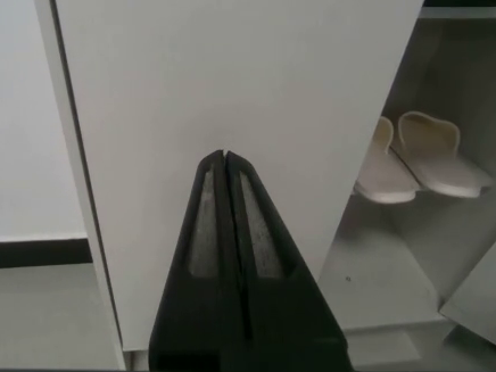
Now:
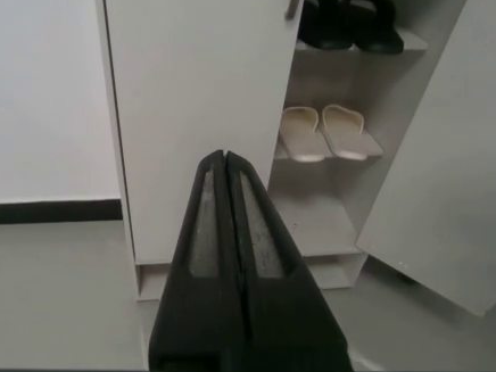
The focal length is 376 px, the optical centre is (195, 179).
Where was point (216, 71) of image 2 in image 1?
[262, 51]
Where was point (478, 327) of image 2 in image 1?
out of view
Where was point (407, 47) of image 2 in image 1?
out of view
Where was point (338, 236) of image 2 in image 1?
[410, 297]
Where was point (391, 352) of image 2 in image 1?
out of view
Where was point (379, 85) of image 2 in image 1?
[488, 82]
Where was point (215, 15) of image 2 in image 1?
out of view
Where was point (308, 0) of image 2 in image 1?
out of view
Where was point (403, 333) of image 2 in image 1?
out of view
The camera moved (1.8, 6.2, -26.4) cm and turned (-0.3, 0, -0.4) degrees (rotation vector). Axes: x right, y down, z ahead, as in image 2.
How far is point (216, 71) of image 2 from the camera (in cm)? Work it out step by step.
In image 1: (262, 51)
Lens distortion: small
Without the rotation = (262, 51) rotated by (0.3, 0, 0.4) degrees = (263, 49)
Parallax in x = 263 - 216 = 47 px
Pixels from centre = 263 - 195 = 68 px
Depth = (focal length * move right - pixels from centre * move ahead) / parallax = (376 * 1.8 - 68 * (-26.4)) / 47 = (676.8 - (-1795.2)) / 47 = 2472 / 47 = 52.6 cm
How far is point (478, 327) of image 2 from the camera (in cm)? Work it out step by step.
In image 1: out of view, so can't triangulate
Depth by eye ~ 90.0 cm
